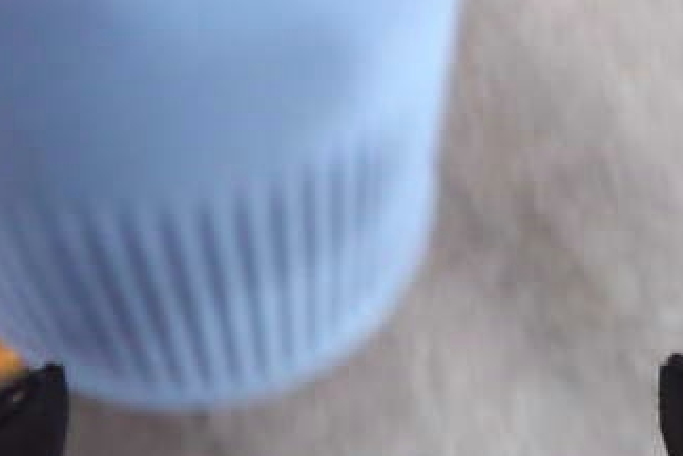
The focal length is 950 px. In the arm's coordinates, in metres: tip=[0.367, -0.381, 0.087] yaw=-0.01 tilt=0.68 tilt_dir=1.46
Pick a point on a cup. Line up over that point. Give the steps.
Cup: pixel (120, 9)
Spot straight below the gripper: (340, 433)
Gap right in the picture ≈ -0.028 m
Gap up in the picture ≈ 0.034 m
Picture right, in the arm's axes = (cos(yaw), sin(yaw)) = (cos(-0.01), sin(-0.01)) = (1.000, -0.010)
Picture up, in the arm's axes = (-sin(yaw), cos(yaw)) = (0.010, 1.000)
Move = gap right · picture right + gap up · picture up = -0.028 · (1.000, -0.010) + 0.034 · (0.010, 1.000) = (-0.028, 0.034) m
Goal = tip + move = (0.367, -0.381) + (-0.028, 0.034) = (0.339, -0.347) m
Distance to move = √((-0.028)² + 0.034²) = 0.044 m
Lined up before moving (within 0.02 m)? 0.044 ≥ 0.02, so no
